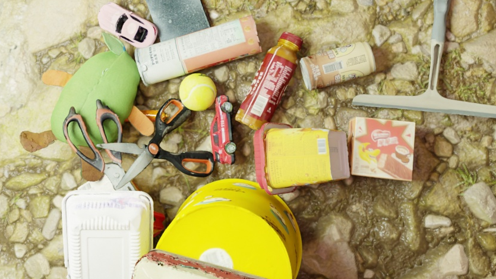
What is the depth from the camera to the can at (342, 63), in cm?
92.6
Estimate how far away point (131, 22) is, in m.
0.976
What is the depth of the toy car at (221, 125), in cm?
94.2
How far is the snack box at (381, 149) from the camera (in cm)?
89.0
